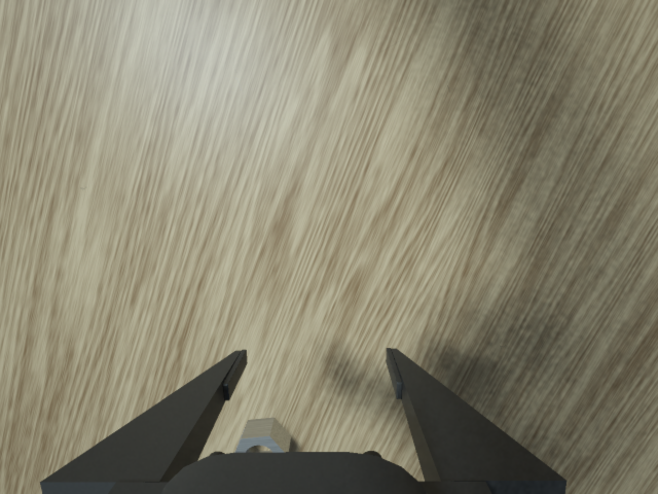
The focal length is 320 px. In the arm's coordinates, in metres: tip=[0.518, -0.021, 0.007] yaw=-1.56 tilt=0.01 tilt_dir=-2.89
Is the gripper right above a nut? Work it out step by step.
Nut: at (263, 435)
Spot straight below the gripper: (323, 289)
Gap right in the image: about -0.047 m
Gap up in the image: about -0.109 m
Image right, in the arm's axes = (cos(yaw), sin(yaw)) = (cos(-1.56), sin(-1.56)) = (0.011, -1.000)
Image up, in the arm's axes = (-sin(yaw), cos(yaw)) = (1.000, 0.011)
Move = gap right * image right + gap up * image up = -0.047 * (0.011, -1.000) + (-0.109) * (1.000, 0.011) = (-0.110, 0.046) m
Target = tip + move = (0.518, -0.021) + (-0.110, 0.046) = (0.408, 0.025) m
Distance to move = sqrt((-0.110)^2 + 0.046^2) = 0.119 m
Lined up (within 0.02 m)? 0.119 >= 0.02, so no
